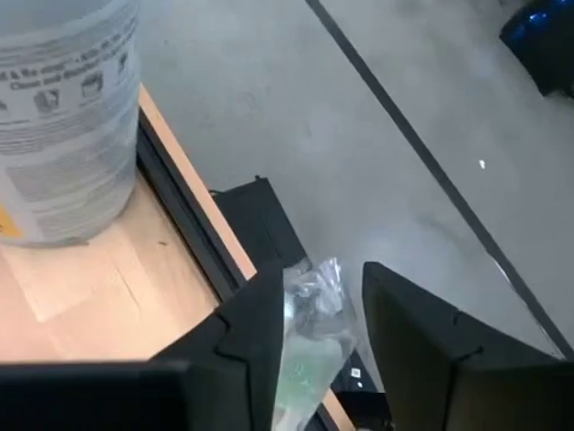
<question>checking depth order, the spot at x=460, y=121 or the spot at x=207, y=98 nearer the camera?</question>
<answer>The spot at x=207, y=98.</answer>
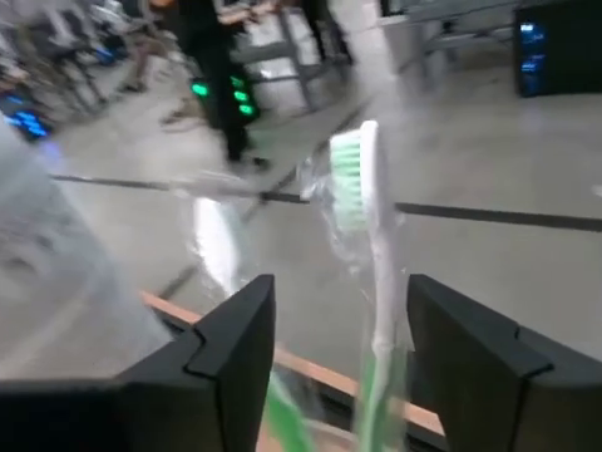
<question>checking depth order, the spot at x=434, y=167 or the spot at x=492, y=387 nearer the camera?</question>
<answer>The spot at x=492, y=387.</answer>
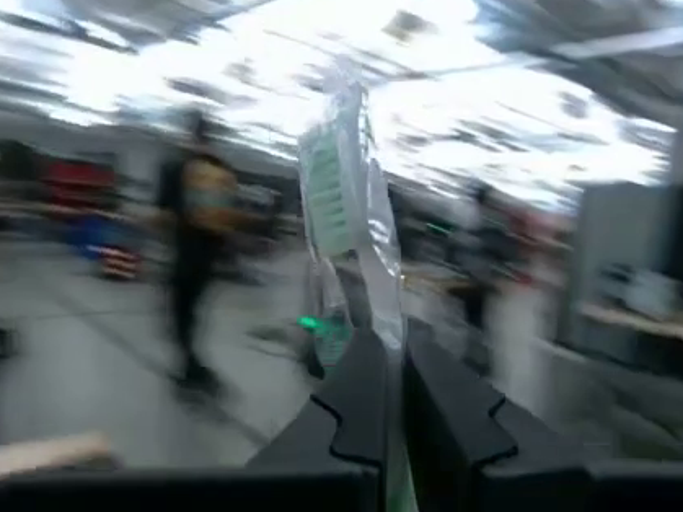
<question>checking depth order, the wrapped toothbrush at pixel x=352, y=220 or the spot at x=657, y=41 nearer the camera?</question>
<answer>The wrapped toothbrush at pixel x=352, y=220.</answer>
